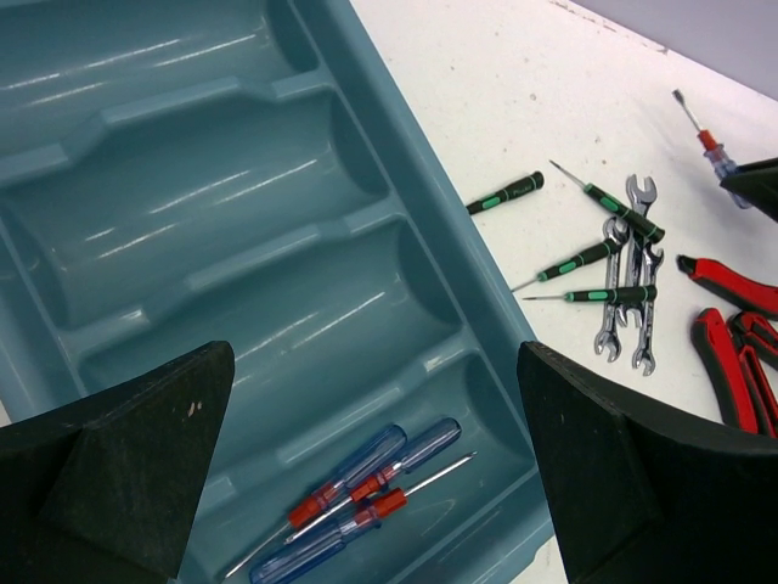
Under 44 cm from my fingertips to the teal-blue tray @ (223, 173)? (Y/N)
Y
Under 11 cm from my fingertips to the blue-and-red screwdriver @ (441, 434)? (Y/N)
N
Under 30 cm from my fingertips to the green-marked screwdriver @ (633, 295)? (Y/N)
N
